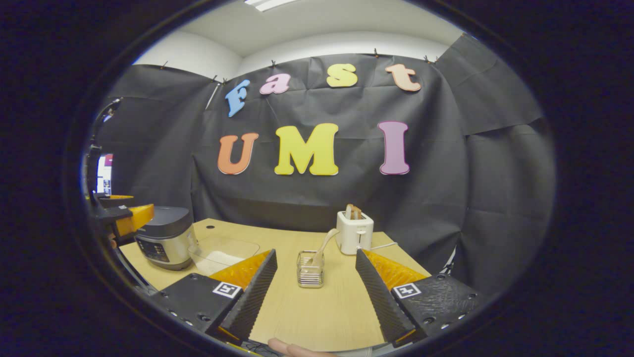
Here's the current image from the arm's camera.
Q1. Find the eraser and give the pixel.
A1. not found

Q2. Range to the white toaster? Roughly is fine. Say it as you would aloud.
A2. five hundred sixty-three millimetres

